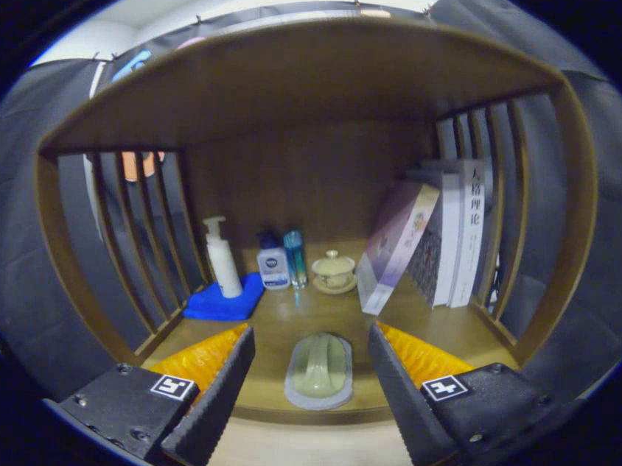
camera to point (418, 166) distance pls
approx. 427 millimetres
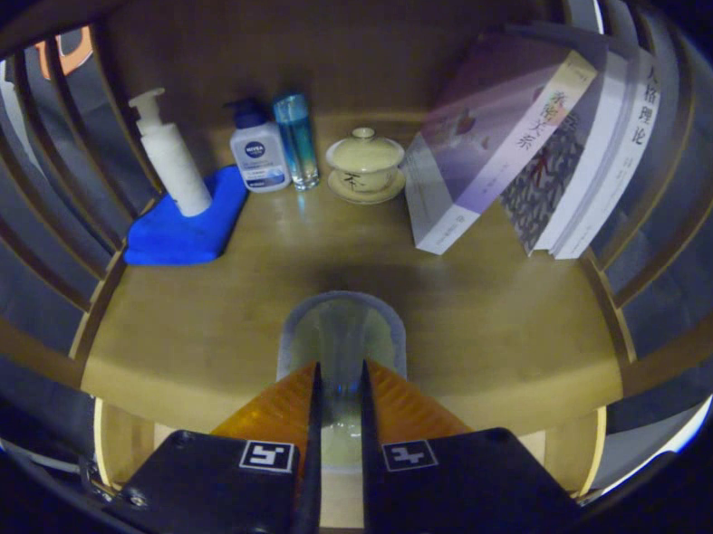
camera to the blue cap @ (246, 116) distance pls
approx. 258 millimetres
